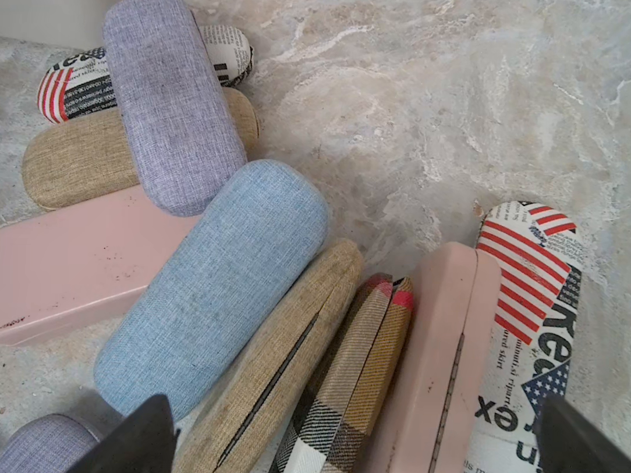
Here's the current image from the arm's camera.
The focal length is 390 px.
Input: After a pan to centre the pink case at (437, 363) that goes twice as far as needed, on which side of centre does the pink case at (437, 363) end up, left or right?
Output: Left.
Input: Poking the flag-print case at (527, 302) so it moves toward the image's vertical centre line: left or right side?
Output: Right.
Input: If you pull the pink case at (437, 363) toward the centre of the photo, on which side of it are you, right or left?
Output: Left.
